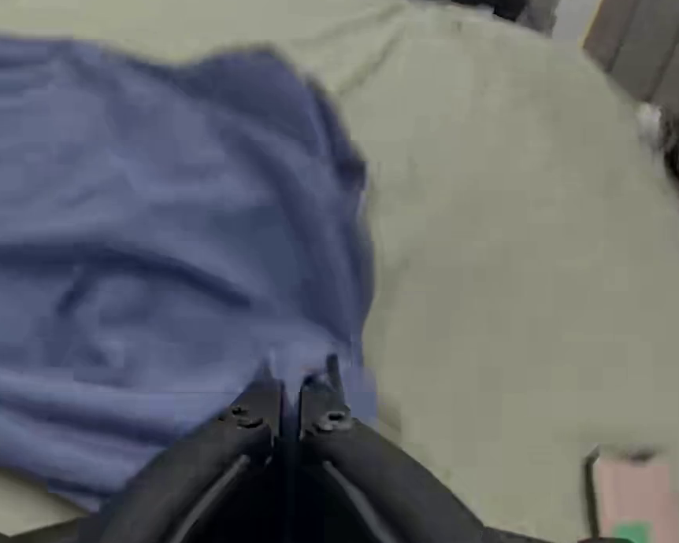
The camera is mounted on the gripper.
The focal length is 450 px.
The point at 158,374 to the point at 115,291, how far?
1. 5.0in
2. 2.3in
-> 2. 2.3in
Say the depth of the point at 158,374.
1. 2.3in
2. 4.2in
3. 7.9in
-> 3. 7.9in
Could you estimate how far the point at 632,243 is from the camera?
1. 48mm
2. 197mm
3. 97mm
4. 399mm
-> 4. 399mm
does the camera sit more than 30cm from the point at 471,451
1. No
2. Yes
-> 1. No
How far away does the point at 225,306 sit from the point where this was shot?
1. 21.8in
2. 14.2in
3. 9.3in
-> 3. 9.3in
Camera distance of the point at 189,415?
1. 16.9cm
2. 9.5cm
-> 1. 16.9cm
